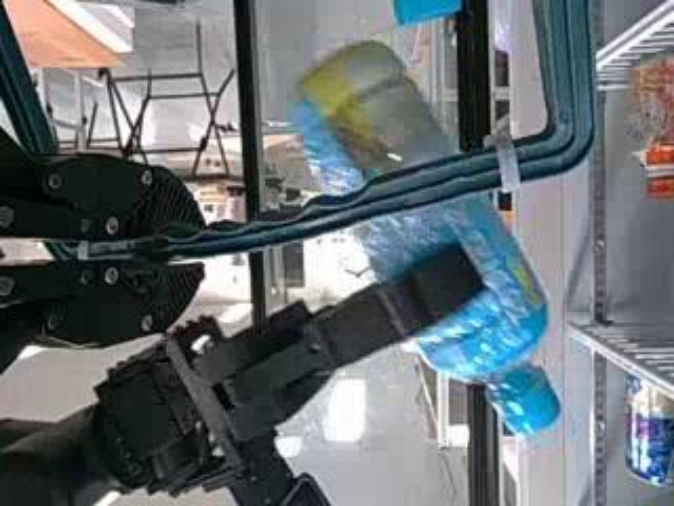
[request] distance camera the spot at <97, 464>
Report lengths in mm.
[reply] 250 mm from the camera.
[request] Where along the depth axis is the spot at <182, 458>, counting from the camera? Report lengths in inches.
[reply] Roughly 9.5 in from the viewpoint.
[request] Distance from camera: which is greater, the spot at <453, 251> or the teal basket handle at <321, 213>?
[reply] It would be the spot at <453, 251>.
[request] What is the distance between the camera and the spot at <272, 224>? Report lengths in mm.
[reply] The camera is 136 mm from the spot at <272, 224>.
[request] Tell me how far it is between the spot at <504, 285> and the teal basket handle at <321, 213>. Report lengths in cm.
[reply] Somewhere around 10.0 cm.
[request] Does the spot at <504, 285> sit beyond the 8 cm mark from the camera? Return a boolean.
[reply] true
